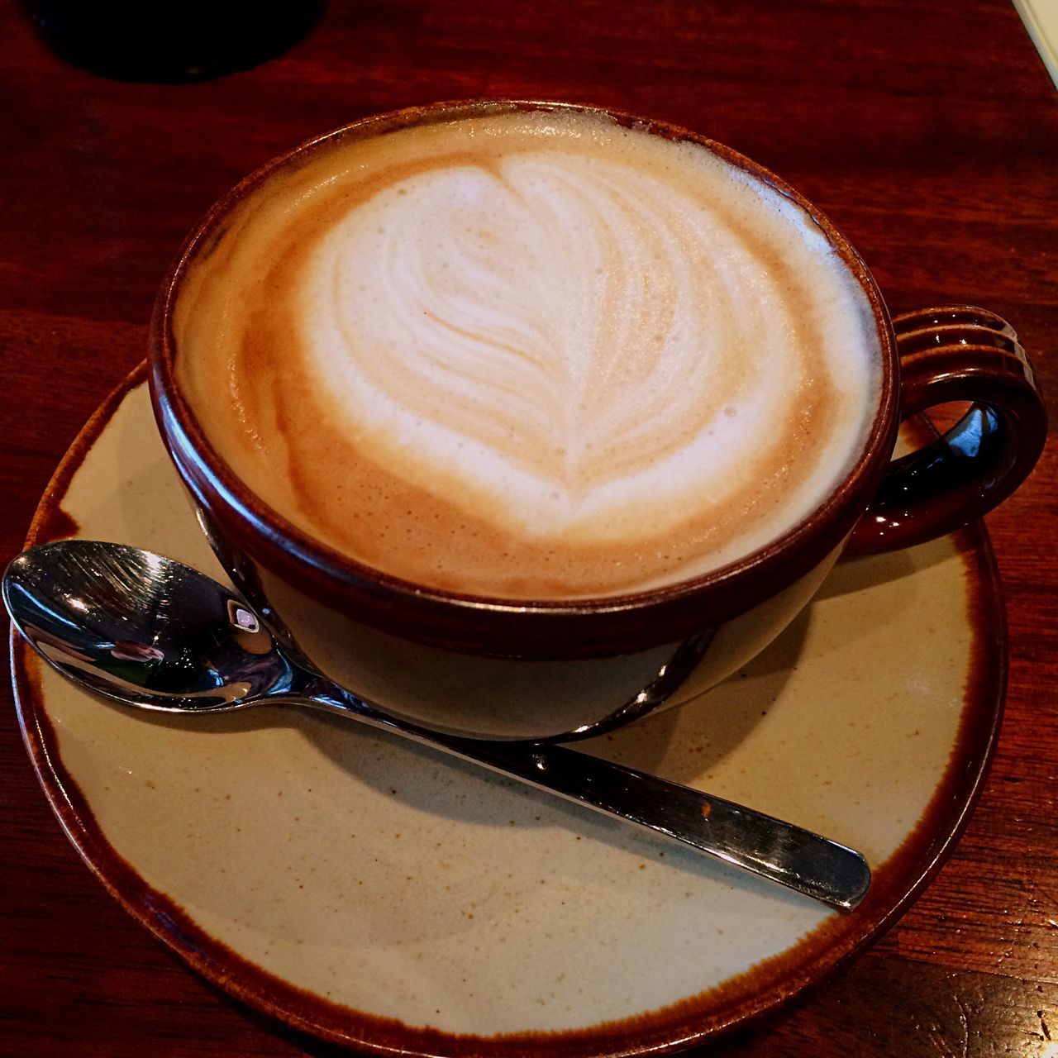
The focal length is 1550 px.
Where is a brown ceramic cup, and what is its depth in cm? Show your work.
Pixel: (633, 627)
Edges: (245, 589), (1039, 450)
Apparent size = √((1039 − 245)² + (589 − 450)²) = 806 px
True size ≈ 11.2 cm
Distance from the camera = focal length × true size ÷ apparent size = 1550 × 11.2 ÷ 806 = 21.5 cm
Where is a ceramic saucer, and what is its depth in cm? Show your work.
Pixel: (494, 858)
Edges: (57, 813), (968, 807)
Apparent size = √((968 − 57)² + (813 − 807)²) = 911 px
True size ≈ 13.8 cm
Distance from the camera = focal length × true size ÷ apparent size = 1550 × 13.8 ÷ 911 = 23.5 cm
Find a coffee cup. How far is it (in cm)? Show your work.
Pixel: (556, 412)
Edges: (150, 380), (1039, 437)
Apparent size = √((1039 − 150)² + (437 − 380)²) = 891 px
True size ≈ 13.8 cm
Distance from the camera = focal length × true size ÷ apparent size = 1550 × 13.8 ÷ 891 = 24.0 cm
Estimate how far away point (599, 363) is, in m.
0.25
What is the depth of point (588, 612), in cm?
19.9
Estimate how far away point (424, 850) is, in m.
0.23
